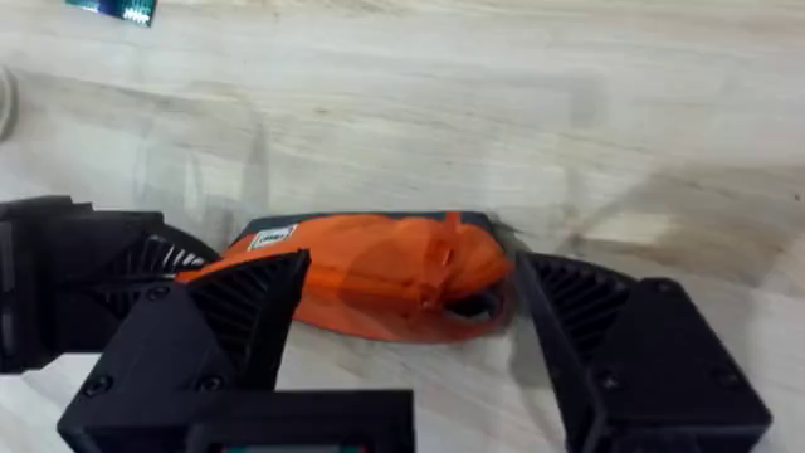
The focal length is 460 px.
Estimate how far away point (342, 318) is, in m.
0.29
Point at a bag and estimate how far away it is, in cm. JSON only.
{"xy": [376, 283], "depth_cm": 24.9}
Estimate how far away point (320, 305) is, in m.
0.28
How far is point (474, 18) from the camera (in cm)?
32.3
